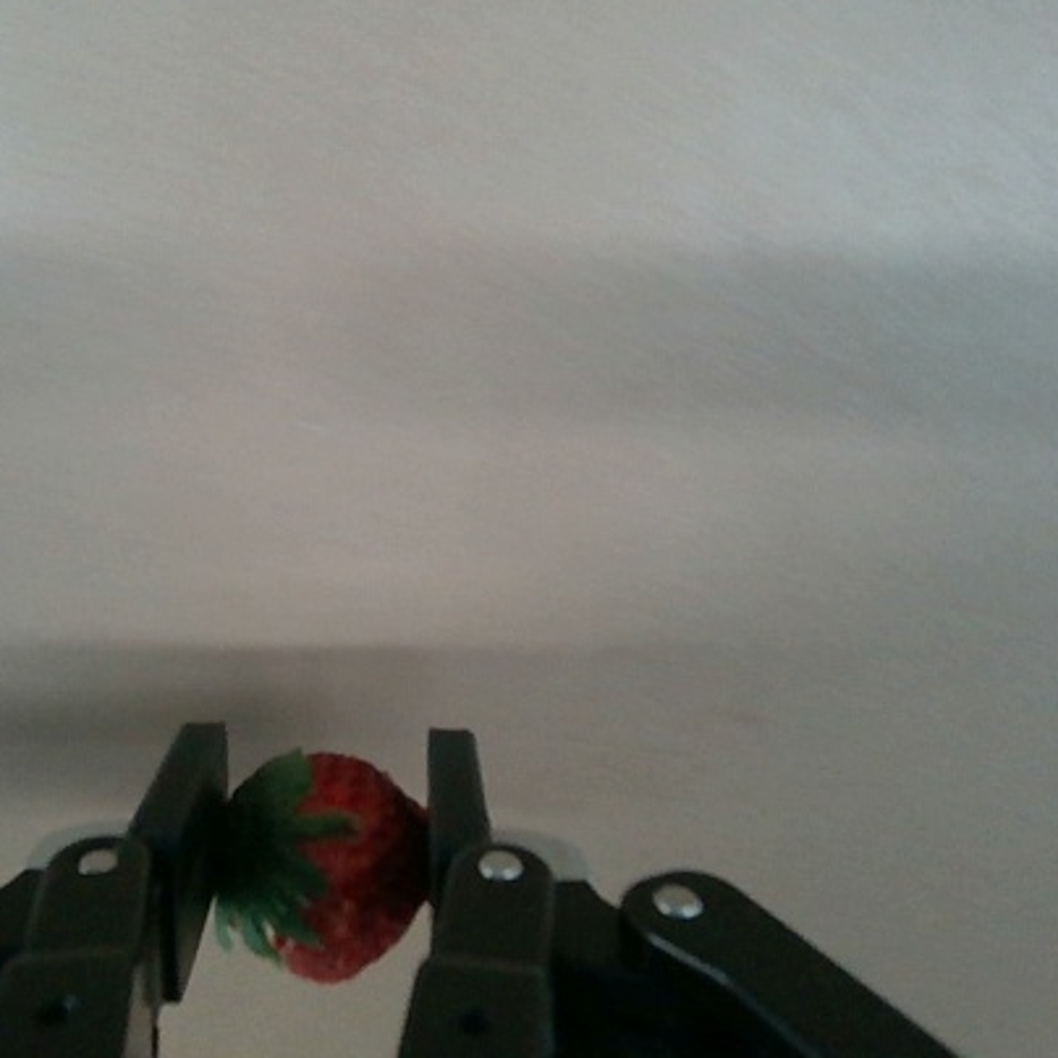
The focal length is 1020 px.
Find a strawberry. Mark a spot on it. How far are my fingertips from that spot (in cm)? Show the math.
Where the fingertips would meet: pixel (324, 824), depth ≈ 16.4 cm
Strawberry: pixel (323, 836), depth ≈ 14.8 cm
Ahead = object depth − fingertip depth = 14.8 − 16.4 = -1.6 cm
Right of the fingertips ≈ 0.1 cm
Down from the fingertips ≈ -0.4 cm
Straight-line distance = √(ahead² + right² + down²) = √((-1.6)² + 0.1² + (-0.4)²) = 1.7 cm
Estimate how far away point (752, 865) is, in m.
0.205
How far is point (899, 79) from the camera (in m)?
0.178
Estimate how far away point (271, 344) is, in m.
0.183
